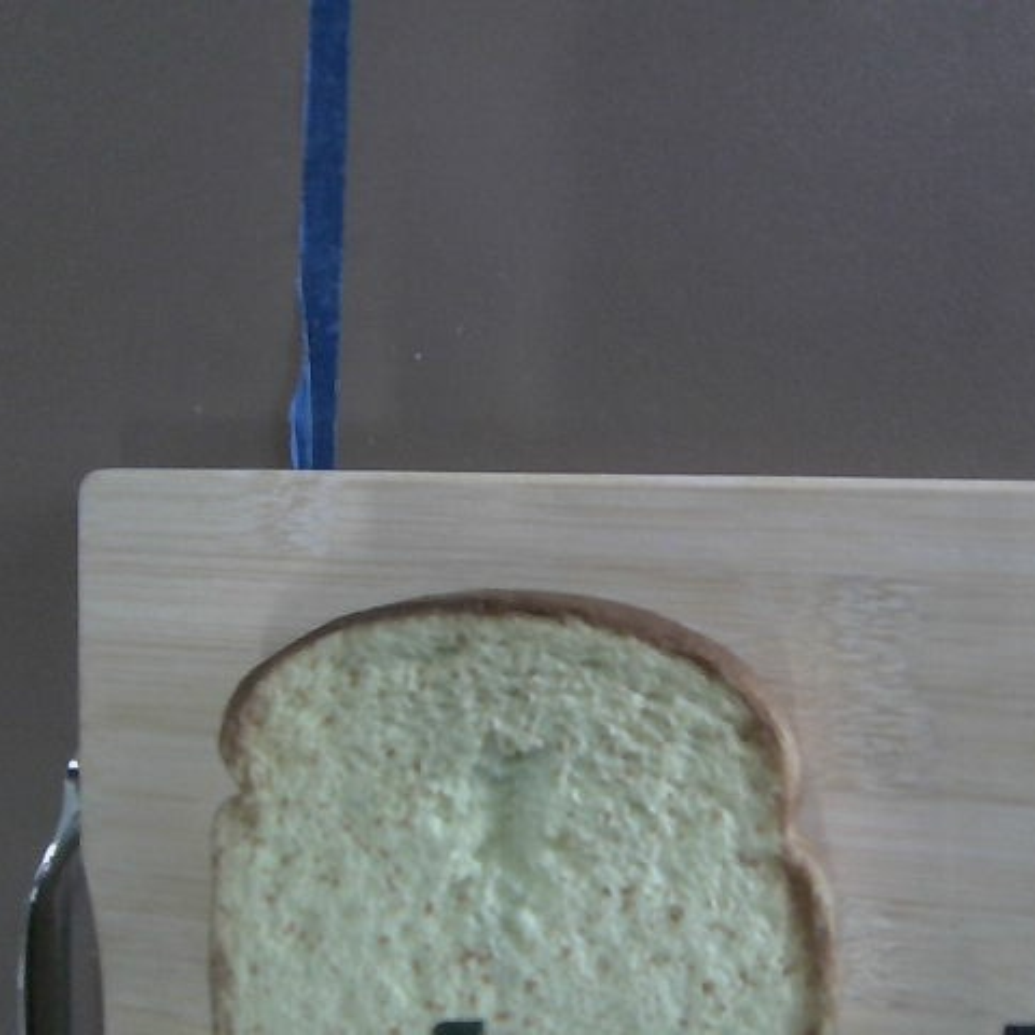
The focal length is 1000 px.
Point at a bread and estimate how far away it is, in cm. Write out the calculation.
Location: (507, 813)
Edge pixels: (218, 813), (790, 813)
Size in pixels = 790 - 218 = 572 px
Actual size ≈ 10.5 cm
Depth = focal length · actual size / size in pixels = 1000 · 10.5 / 572 = 18.4 cm
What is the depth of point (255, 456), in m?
0.221
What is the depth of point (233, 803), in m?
0.185
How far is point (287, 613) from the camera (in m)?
0.201
